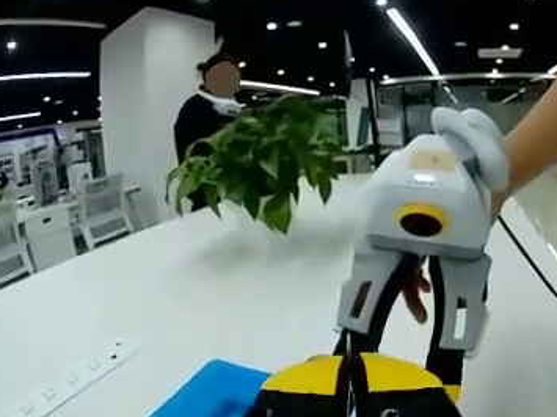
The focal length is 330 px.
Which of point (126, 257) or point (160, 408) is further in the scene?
point (126, 257)

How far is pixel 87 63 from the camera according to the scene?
400.2cm

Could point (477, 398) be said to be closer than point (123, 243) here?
Yes

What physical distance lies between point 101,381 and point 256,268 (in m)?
0.38

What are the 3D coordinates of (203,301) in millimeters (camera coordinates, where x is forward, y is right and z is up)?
(536, -131, -155)

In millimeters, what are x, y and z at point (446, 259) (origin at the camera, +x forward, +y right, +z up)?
(188, 104, -33)

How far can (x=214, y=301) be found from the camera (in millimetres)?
528

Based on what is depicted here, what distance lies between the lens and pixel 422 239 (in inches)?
6.89

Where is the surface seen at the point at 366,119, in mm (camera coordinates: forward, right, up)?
(2014, 548, 571)

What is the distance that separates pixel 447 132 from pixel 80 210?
2858mm

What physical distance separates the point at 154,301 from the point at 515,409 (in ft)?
1.82

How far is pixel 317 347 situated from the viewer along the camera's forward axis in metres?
0.38

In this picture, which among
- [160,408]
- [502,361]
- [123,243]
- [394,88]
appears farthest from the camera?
[394,88]

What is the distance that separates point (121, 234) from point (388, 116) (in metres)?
4.65

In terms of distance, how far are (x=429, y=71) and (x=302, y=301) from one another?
18.751 ft

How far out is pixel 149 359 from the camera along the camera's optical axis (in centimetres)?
38.0

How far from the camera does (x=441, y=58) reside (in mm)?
4878

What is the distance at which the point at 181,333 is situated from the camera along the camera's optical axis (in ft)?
1.45

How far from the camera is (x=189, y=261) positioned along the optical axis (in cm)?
74.3

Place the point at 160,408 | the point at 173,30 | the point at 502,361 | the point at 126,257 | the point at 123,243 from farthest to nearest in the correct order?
1. the point at 173,30
2. the point at 123,243
3. the point at 126,257
4. the point at 502,361
5. the point at 160,408

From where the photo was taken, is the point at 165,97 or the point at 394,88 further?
the point at 394,88

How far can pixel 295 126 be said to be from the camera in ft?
2.28

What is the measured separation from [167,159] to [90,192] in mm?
921
